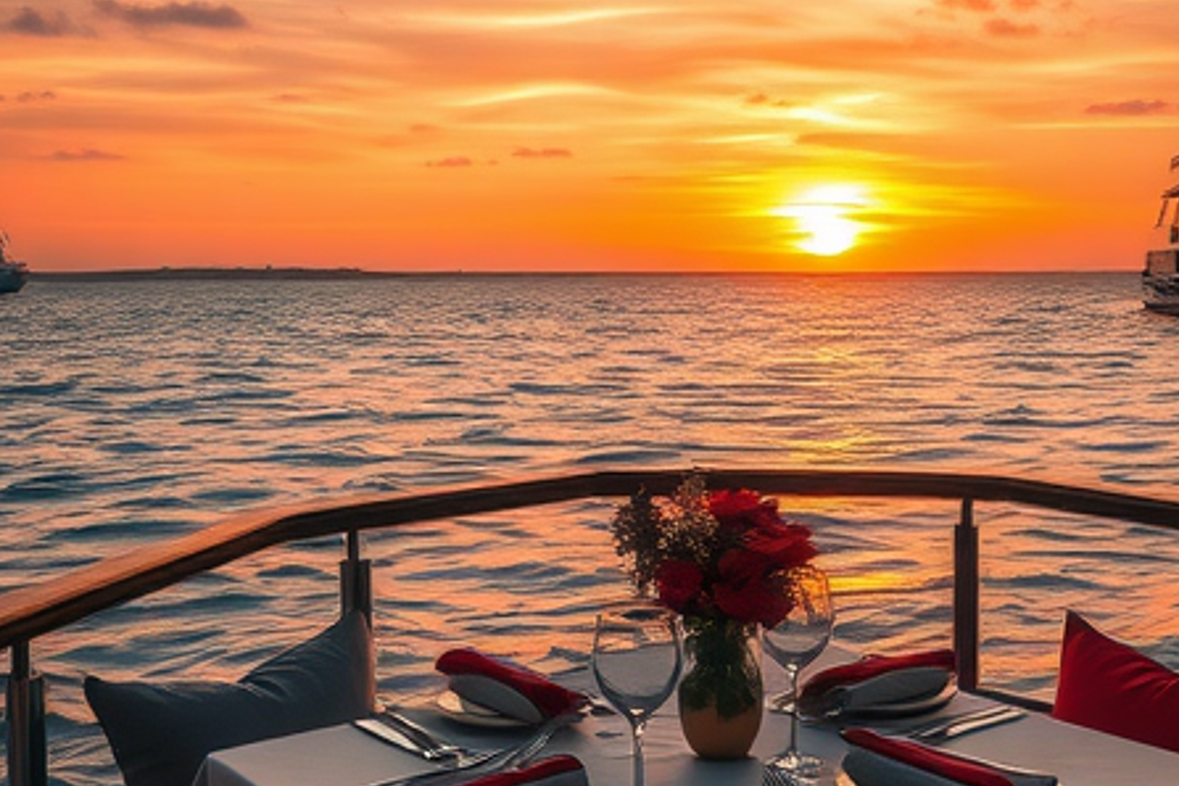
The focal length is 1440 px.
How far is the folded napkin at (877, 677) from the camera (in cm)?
198.5
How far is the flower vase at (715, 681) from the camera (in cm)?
183.3
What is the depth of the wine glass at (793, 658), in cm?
176.6
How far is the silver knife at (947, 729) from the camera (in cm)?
191.0
